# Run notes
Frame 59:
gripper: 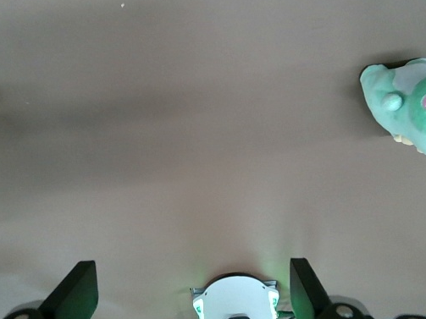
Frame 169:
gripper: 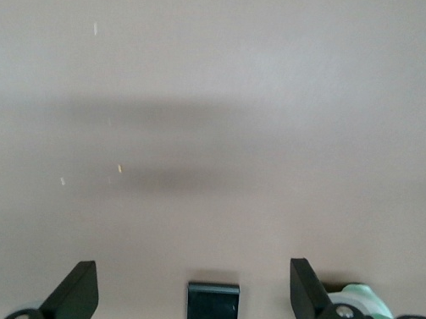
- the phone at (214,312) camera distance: 45.9 centimeters
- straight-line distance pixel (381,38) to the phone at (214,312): 41.5 centimeters
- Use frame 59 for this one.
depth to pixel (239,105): 49.5 centimeters
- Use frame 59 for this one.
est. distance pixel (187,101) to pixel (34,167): 28.1 centimeters
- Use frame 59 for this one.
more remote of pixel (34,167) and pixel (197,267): pixel (197,267)
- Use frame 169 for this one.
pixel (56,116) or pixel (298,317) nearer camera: pixel (298,317)
